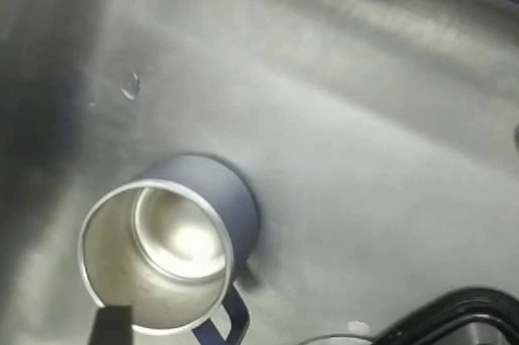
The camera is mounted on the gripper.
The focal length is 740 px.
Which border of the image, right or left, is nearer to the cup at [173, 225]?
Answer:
left
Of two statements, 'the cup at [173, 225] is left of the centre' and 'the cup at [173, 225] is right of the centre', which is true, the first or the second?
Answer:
the first
